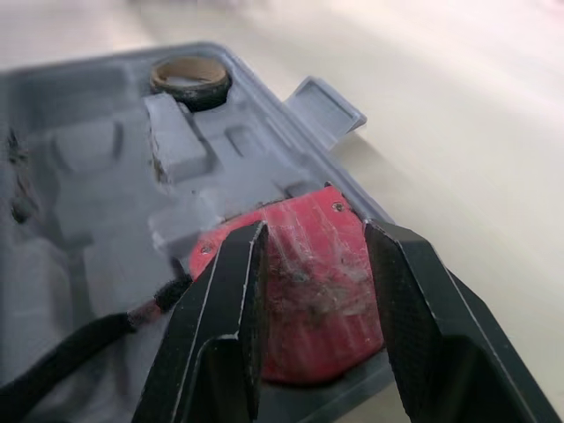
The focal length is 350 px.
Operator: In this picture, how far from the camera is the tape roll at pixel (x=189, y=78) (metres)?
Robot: Estimated at 0.176 metres.
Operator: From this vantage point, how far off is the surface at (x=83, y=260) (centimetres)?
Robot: Roughly 11.2 centimetres.
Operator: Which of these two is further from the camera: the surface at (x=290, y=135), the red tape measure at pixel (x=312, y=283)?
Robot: Farther: the surface at (x=290, y=135)
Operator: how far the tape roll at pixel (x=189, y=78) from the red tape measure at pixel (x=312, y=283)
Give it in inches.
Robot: Just about 5.1 inches.
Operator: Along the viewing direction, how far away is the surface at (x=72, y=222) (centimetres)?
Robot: Approximately 12.1 centimetres.
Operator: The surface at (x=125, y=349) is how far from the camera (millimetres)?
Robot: The camera is 94 millimetres from the surface at (x=125, y=349).
